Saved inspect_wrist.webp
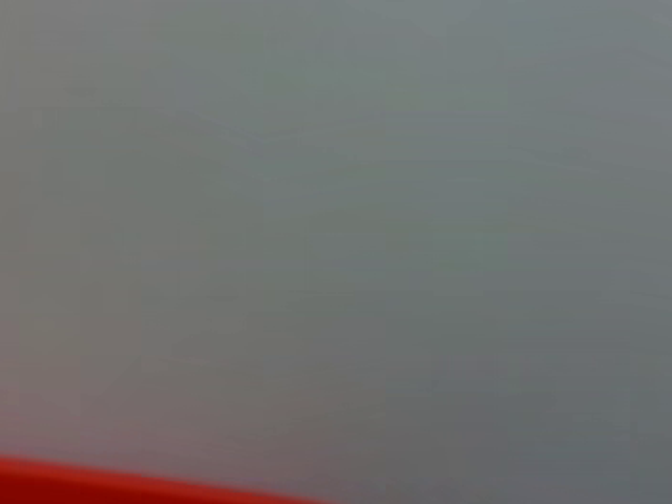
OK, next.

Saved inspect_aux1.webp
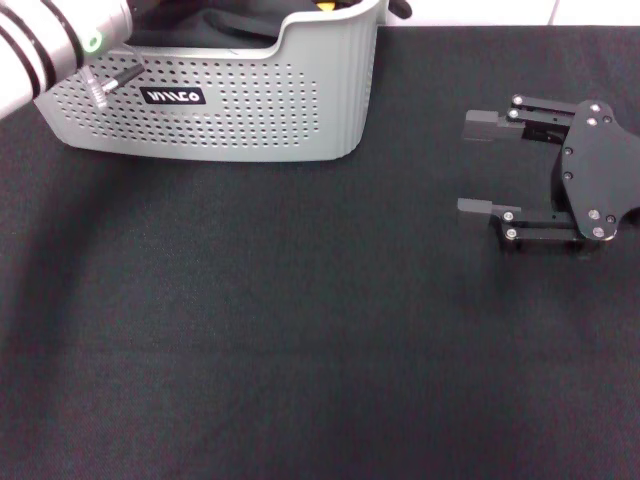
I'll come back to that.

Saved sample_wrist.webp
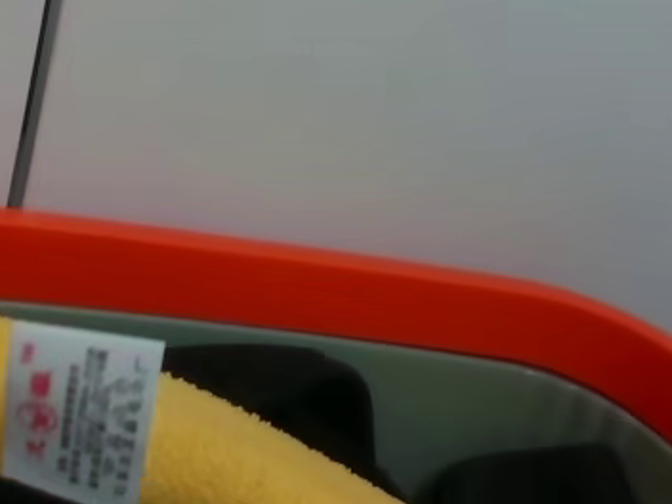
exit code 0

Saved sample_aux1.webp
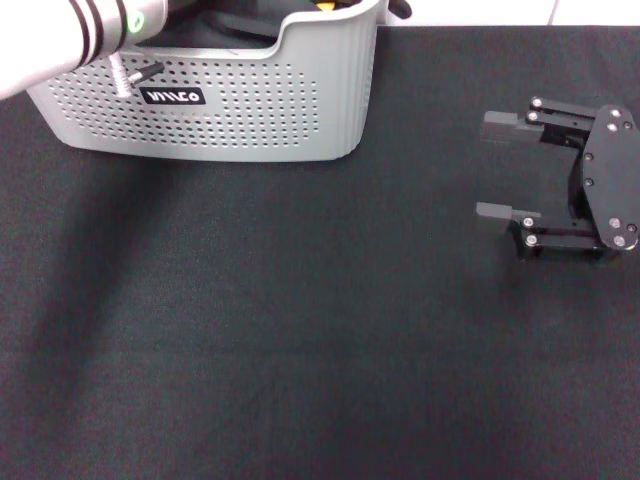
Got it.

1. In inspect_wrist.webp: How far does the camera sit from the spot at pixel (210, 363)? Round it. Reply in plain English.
Approximately 0.36 m.
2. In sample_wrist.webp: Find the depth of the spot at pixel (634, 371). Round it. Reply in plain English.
0.34 m or so.
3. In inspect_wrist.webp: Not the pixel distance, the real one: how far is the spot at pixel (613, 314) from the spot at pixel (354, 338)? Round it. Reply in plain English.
~0.11 m
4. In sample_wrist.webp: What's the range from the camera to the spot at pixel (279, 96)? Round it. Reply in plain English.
That's 0.31 m.
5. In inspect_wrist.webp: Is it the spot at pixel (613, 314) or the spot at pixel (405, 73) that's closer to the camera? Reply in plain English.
Looks like the spot at pixel (405, 73).
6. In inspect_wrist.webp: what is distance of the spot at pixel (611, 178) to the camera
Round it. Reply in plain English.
0.41 m from the camera.
